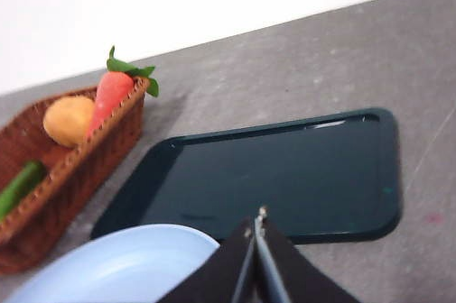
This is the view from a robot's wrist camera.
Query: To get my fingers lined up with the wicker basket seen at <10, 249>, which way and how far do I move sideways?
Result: left by 19.5 cm
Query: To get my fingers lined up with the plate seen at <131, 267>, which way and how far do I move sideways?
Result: left by 9.8 cm
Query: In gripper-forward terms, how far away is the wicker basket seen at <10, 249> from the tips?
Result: approx. 17.0 cm
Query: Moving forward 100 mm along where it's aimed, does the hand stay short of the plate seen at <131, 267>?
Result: yes
